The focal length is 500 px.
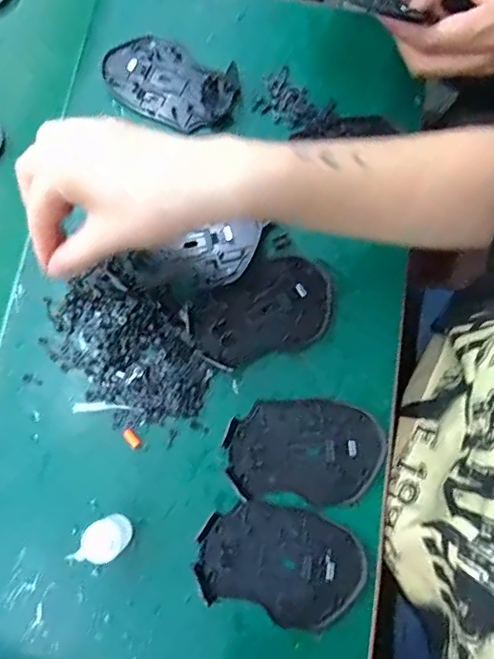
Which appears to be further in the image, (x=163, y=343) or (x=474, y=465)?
(x=163, y=343)

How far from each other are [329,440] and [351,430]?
18 millimetres

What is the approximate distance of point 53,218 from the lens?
0.925ft

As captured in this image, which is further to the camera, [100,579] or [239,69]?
[239,69]

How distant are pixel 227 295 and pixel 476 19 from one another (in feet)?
0.851

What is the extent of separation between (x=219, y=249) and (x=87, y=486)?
0.199 meters

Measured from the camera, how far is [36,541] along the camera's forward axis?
352 millimetres

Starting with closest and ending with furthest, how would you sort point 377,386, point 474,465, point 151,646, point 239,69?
point 474,465, point 151,646, point 377,386, point 239,69

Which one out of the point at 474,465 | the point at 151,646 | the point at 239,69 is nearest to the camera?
the point at 474,465

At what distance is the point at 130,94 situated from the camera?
16.90 inches

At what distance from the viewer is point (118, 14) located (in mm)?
446

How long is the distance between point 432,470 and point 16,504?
0.976 feet

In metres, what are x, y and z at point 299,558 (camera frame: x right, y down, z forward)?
(0.036, 0.160, 0.351)

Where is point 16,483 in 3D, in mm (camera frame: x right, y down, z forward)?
(-166, 111, 361)

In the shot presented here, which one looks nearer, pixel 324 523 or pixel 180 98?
pixel 324 523

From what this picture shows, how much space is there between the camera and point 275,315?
38.8cm

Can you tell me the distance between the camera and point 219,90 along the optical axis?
1.407ft

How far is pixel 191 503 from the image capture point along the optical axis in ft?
1.173

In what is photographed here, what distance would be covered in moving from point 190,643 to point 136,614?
0.041 m

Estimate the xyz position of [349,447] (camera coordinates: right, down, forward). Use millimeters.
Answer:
(75, 87, 370)

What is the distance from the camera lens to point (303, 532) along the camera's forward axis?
355mm

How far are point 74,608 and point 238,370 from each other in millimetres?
197

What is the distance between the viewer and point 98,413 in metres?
0.367
